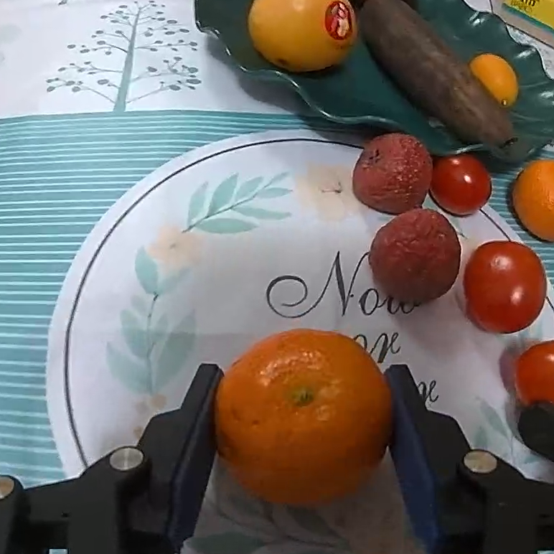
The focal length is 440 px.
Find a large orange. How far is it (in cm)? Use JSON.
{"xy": [305, 402], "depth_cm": 9.4}
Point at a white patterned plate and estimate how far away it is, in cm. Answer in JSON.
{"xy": [245, 241], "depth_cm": 16.2}
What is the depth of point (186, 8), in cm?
25.3
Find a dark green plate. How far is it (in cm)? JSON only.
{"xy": [353, 92], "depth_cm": 21.8}
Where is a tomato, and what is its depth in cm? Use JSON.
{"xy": [504, 276], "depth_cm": 14.3}
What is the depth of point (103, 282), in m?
0.142
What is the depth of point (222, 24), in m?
0.206
